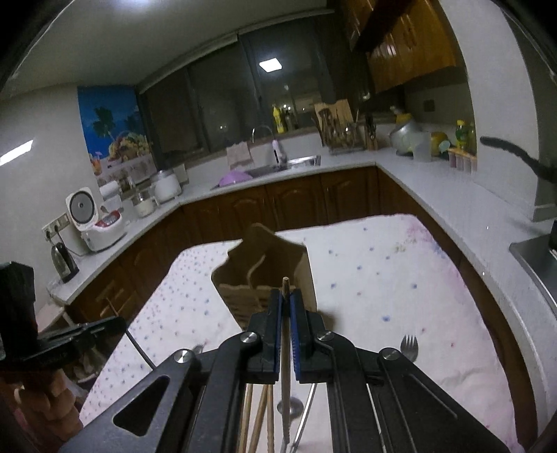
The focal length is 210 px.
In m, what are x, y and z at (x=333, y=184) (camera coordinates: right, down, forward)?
(0.316, -0.338, 1.278)

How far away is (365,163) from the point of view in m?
1.164

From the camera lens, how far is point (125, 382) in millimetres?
286

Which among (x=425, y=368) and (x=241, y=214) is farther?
(x=241, y=214)

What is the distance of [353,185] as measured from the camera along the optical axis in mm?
1257

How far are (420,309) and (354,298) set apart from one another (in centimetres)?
13.2

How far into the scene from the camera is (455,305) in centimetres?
28.2

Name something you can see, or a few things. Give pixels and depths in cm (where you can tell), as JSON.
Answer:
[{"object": "holder", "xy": [265, 275], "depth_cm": 34.3}, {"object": "wooden chopstick", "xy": [285, 289]}]

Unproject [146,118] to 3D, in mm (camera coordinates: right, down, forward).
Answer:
(-1593, -1410, 1827)

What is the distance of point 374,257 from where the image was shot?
472 millimetres

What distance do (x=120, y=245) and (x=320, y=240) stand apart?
3.738 feet

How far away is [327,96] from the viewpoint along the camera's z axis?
1554mm

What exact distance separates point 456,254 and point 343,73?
1821 millimetres

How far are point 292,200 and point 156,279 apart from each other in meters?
1.039

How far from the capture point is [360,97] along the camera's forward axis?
149.2cm

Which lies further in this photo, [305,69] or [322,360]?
[305,69]

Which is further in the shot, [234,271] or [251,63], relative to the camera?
[251,63]

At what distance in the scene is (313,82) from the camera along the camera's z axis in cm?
153.3
